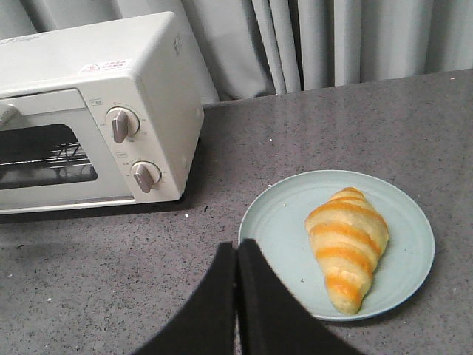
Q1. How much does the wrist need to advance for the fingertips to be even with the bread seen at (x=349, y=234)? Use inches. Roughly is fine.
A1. 8

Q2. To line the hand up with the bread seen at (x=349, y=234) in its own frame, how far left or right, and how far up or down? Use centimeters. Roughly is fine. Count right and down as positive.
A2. +11, +11

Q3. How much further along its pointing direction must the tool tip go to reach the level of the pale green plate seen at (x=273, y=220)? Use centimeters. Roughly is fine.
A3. 29

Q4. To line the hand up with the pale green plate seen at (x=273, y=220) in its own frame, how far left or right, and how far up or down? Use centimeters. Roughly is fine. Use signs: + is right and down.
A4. +5, +14

